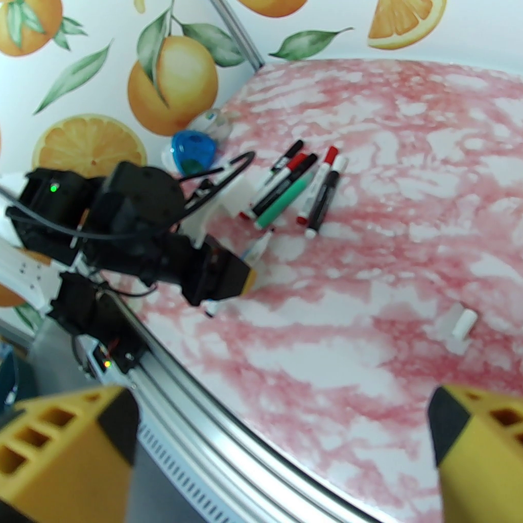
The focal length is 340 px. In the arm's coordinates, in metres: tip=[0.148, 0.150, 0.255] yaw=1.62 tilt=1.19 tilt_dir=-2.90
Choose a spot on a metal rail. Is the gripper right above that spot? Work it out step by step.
Metal rail: pixel (201, 410)
Where the gripper would land: (398, 445)
Error right in the picture ≈ -0.237 m
Error up in the picture ≈ 0.060 m
Picture right, in the arm's axes = (cos(yaw), sin(yaw)) = (cos(1.62), sin(1.62)) = (-0.049, 0.999)
Picture up, in the arm's axes = (-sin(yaw), cos(yaw)) = (-0.999, -0.049)
Move = error right · picture right + error up · picture up = -0.237 · (-0.049, 0.999) + 0.060 · (-0.999, -0.049) = (-0.048, -0.240) m
Goal = tip + move = (0.148, 0.150) + (-0.048, -0.240) = (0.100, -0.090) m
Distance to move = √((-0.048)² + (-0.240)²) = 0.245 m
Lined up (within 0.02 m)? 0.245 ≥ 0.02, so no
